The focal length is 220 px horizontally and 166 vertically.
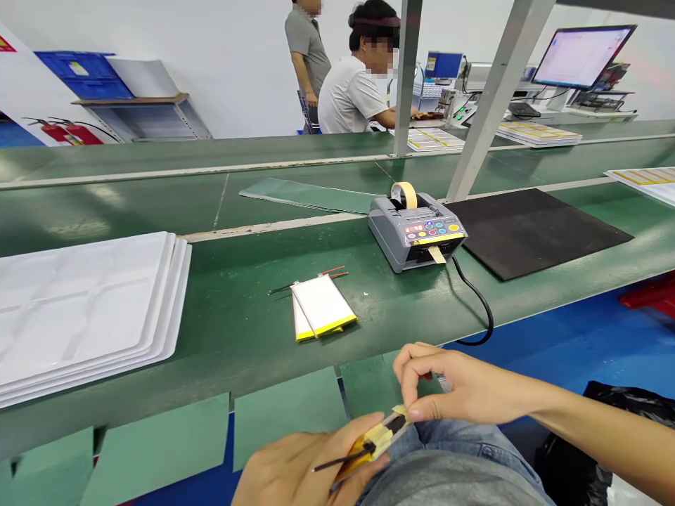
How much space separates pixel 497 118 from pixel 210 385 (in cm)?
73.9

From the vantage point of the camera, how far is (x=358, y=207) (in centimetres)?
58.1

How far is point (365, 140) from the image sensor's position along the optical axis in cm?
126.1

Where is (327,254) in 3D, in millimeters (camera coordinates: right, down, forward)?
(-19, 6, 481)

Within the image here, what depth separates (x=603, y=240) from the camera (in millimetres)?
408

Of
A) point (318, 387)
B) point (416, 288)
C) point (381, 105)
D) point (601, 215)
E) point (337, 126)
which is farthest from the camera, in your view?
point (337, 126)

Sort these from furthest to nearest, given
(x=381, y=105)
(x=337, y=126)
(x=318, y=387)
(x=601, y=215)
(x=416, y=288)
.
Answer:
(x=337, y=126) → (x=381, y=105) → (x=601, y=215) → (x=416, y=288) → (x=318, y=387)

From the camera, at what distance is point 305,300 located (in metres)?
0.360

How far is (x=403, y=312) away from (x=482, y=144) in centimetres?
49.1

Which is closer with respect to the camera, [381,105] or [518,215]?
[518,215]

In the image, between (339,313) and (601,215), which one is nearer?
(339,313)

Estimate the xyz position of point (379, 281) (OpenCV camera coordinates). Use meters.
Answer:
(0.080, 0.072, 0.409)

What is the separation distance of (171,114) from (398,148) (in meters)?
2.955

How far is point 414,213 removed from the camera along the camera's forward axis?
1.177ft

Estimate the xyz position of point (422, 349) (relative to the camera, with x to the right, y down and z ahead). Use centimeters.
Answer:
(9.0, 13.8, 22.3)

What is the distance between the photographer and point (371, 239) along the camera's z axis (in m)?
0.495

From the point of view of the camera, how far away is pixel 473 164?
1.515 feet

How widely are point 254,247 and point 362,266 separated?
24.0 centimetres

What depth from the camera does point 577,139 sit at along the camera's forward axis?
93.0 centimetres

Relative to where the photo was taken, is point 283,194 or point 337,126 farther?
point 337,126

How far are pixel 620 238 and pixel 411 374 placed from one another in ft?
2.291

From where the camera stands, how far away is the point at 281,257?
0.490 metres

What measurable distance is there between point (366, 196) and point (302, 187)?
0.663 feet
